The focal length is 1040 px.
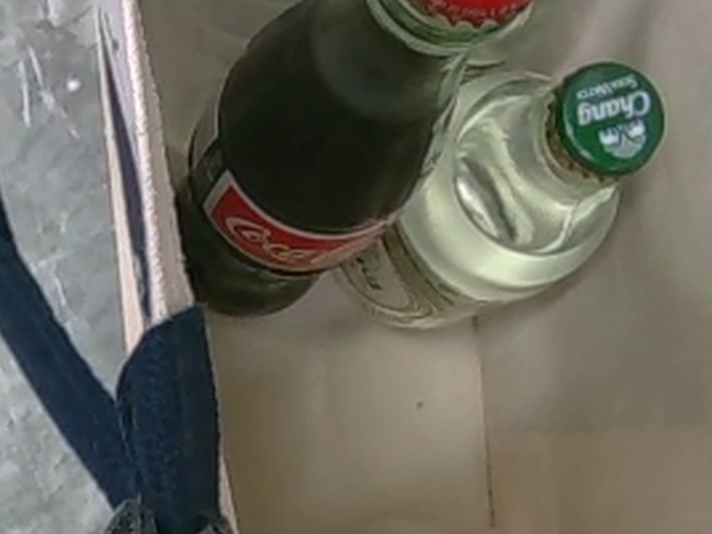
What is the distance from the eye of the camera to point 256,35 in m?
0.247

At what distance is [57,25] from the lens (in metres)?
0.399

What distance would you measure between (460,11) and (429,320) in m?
0.219

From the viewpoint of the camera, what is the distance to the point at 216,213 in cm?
27.8

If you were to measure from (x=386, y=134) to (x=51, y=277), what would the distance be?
0.202 m

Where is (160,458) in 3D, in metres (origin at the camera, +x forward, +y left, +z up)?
(0.132, 0.025, -0.025)

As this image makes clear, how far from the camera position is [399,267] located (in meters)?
0.339

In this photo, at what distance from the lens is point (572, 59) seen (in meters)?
0.364

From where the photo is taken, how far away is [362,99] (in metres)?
0.209

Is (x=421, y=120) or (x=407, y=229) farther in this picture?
(x=407, y=229)

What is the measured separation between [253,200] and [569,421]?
15.2 cm

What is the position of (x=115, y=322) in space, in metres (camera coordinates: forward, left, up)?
(0.384, 0.090, -0.021)

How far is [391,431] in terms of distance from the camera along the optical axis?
399mm

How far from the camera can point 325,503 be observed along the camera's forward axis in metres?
0.384

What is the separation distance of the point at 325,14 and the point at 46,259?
210 mm

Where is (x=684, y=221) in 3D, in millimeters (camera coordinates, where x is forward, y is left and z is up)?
(295, -87, 11)

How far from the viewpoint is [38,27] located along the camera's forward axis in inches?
15.62

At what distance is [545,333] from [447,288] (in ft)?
0.215

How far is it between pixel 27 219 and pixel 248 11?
0.520ft
